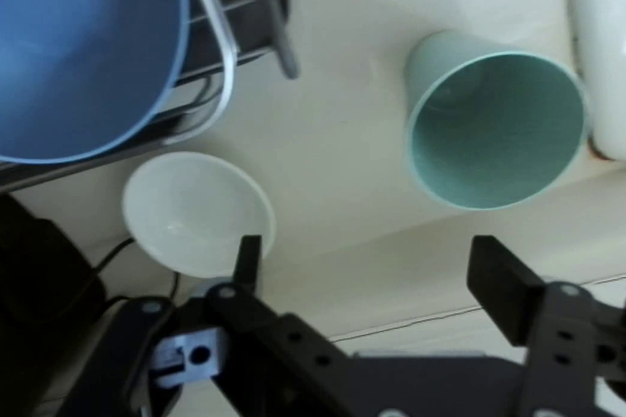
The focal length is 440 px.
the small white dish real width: 138 millimeters
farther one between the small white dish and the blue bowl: the small white dish
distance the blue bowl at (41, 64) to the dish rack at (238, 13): 128 millimeters
